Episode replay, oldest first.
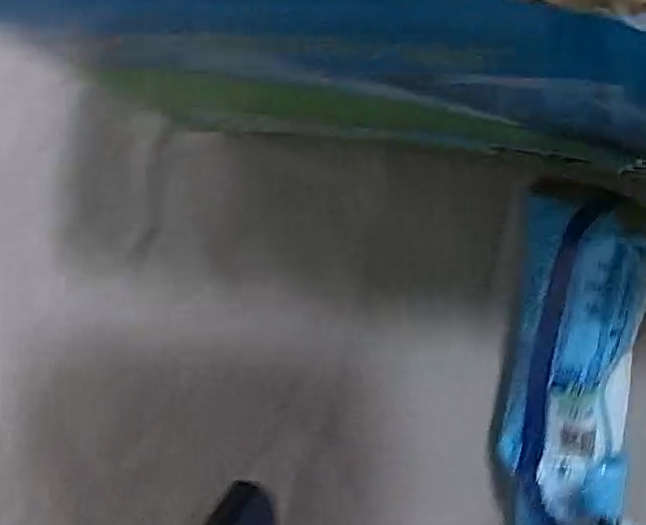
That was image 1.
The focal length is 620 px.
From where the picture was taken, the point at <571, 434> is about 12 cm away.
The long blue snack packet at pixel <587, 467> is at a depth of 12 cm.
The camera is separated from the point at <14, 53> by 16 cm.
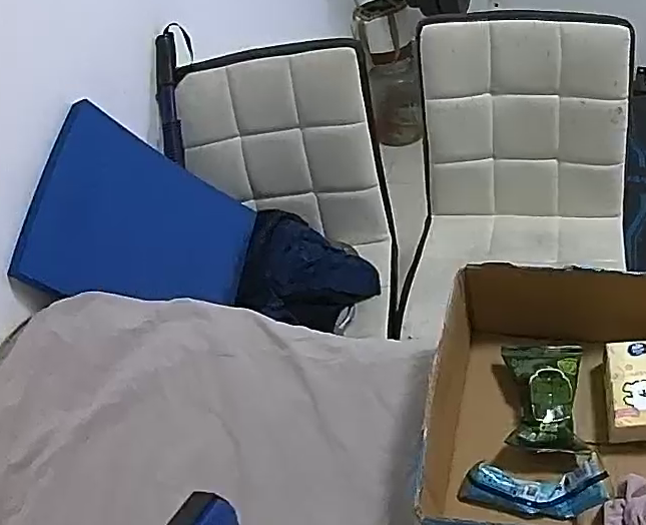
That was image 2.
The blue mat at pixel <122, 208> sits 95 cm from the camera.
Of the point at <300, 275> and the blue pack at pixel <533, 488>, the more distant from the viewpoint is the point at <300, 275>.
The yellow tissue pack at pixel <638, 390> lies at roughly 50 cm from the camera.
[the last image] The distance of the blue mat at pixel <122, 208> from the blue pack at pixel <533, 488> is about 75 cm.
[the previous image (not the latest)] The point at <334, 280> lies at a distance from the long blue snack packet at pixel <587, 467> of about 7 cm.
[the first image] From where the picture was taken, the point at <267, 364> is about 15 cm away.
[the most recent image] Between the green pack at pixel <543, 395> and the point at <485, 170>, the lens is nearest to the green pack at pixel <543, 395>.
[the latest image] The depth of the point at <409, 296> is 112 cm.
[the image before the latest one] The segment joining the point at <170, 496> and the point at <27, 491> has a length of 5 cm.
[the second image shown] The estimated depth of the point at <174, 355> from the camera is 71 cm.
